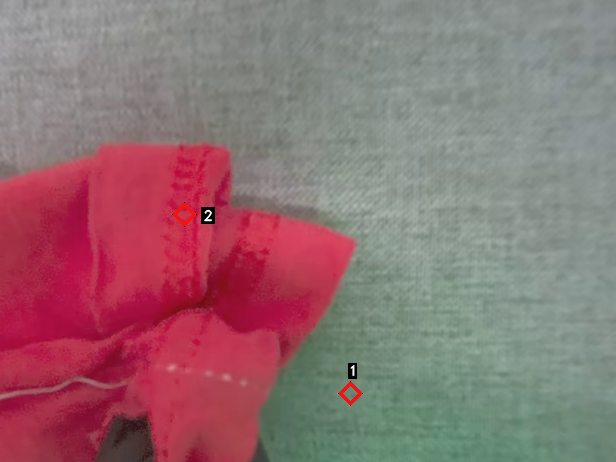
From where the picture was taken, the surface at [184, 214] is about 7.9 cm away.
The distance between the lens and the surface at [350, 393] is 9.3 cm.
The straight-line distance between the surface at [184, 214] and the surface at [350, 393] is 4.4 cm.
